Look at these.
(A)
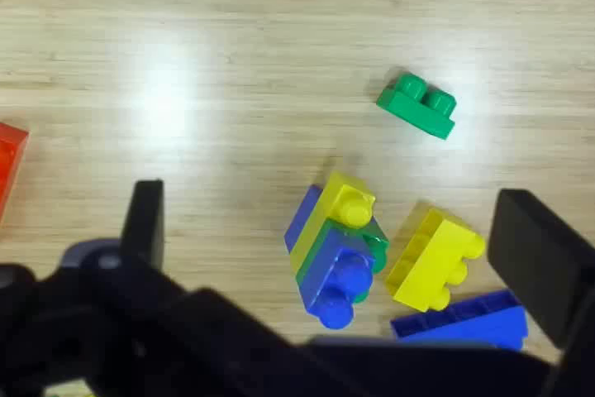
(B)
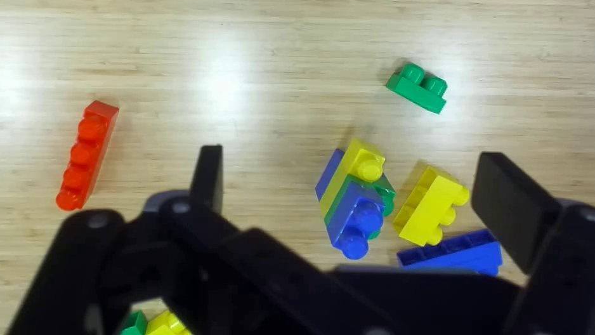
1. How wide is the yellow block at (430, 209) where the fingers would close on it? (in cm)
6.1 cm
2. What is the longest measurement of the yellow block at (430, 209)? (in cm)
9.8 cm
